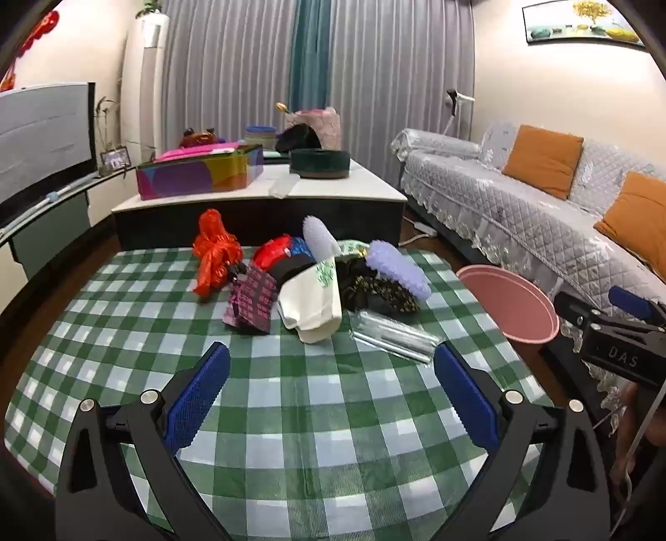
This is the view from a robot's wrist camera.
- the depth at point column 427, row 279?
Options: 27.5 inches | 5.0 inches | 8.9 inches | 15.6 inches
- 15.6 inches
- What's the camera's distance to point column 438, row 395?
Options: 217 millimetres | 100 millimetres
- 217 millimetres
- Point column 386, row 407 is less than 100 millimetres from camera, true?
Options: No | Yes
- No
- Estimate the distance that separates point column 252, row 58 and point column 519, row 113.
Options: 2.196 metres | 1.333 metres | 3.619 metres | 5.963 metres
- 2.196 metres
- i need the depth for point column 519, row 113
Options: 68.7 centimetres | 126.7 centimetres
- 126.7 centimetres
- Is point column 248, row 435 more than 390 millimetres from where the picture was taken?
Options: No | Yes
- No
